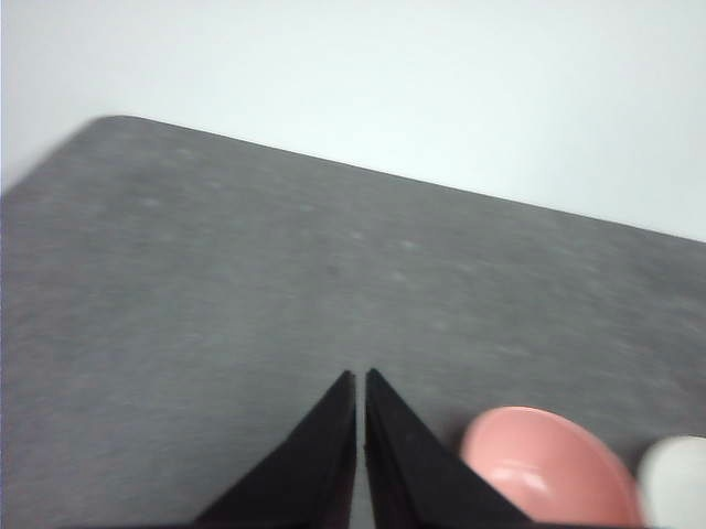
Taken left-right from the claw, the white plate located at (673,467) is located 25.7cm to the right.
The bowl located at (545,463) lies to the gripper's right.
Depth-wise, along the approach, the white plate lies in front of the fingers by 22.5cm.
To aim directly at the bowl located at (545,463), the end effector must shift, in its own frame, down.
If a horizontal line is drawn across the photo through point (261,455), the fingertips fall above it.
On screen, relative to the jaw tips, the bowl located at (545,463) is lower.
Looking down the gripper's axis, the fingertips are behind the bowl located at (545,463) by 19.9cm.
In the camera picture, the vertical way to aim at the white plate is down.
